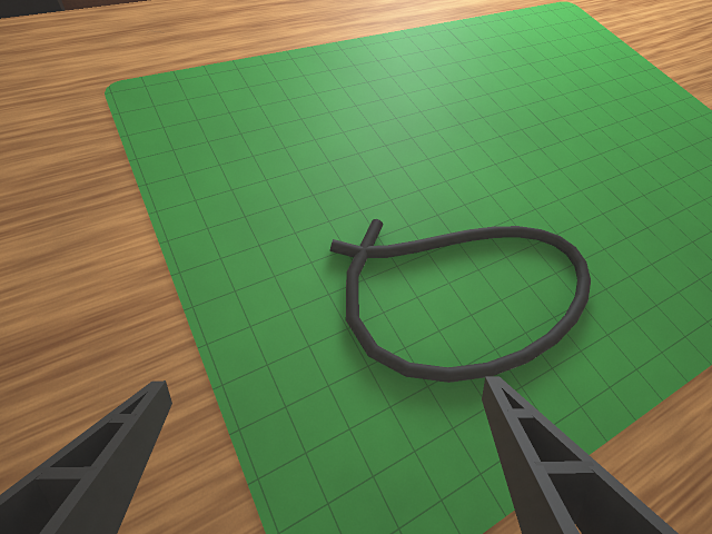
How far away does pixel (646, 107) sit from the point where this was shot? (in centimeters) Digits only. 32.6
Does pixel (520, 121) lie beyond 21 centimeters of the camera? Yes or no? yes
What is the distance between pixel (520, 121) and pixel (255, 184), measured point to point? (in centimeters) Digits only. 19.1
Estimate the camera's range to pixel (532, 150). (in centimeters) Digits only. 28.1
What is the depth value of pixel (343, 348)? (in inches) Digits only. 7.5
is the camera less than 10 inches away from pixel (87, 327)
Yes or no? yes
